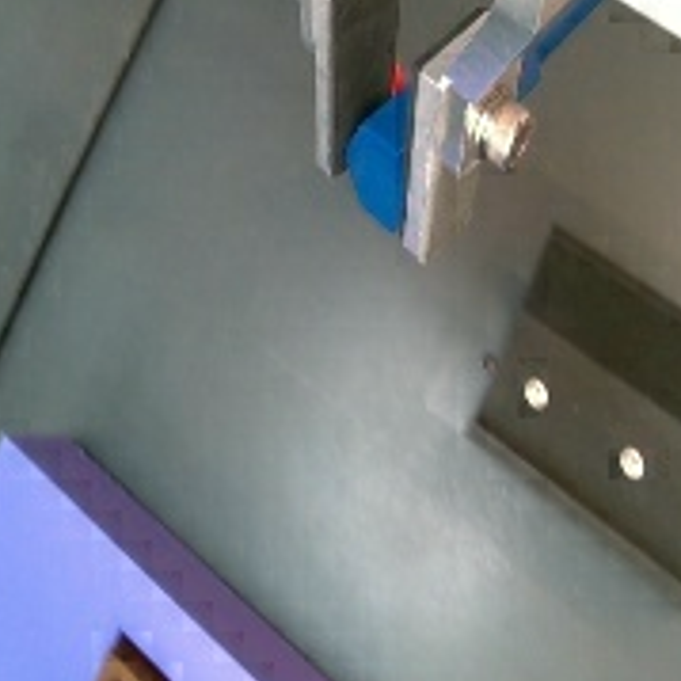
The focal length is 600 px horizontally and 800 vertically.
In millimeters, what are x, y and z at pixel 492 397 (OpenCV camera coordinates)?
(79, 22, 307)

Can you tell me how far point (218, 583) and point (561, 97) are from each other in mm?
273

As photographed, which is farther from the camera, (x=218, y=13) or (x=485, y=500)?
(x=218, y=13)

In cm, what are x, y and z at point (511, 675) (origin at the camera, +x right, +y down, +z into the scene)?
(8.6, 12.5, 30.0)

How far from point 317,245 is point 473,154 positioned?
232mm

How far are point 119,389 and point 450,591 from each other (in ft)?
0.696

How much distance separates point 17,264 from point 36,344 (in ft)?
0.129

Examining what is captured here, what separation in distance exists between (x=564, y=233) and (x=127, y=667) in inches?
9.99

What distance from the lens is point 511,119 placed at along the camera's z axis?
110mm

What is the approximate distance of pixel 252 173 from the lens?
0.358m

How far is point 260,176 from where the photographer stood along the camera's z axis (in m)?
0.357

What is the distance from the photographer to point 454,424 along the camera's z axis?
318 millimetres

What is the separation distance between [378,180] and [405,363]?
0.604 ft

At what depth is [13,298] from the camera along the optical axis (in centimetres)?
37.9

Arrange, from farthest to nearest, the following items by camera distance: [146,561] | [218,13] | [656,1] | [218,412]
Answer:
1. [218,13]
2. [218,412]
3. [146,561]
4. [656,1]

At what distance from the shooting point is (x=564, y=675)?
0.966 feet

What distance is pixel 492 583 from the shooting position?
1.004 feet

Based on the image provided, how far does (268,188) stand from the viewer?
0.355 meters

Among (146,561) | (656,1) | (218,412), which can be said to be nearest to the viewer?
(656,1)

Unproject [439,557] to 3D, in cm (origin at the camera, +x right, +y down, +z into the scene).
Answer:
(5.2, 8.5, 31.4)

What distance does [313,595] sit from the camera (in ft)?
1.073

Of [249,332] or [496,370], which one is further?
[249,332]

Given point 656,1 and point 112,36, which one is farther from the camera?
point 112,36
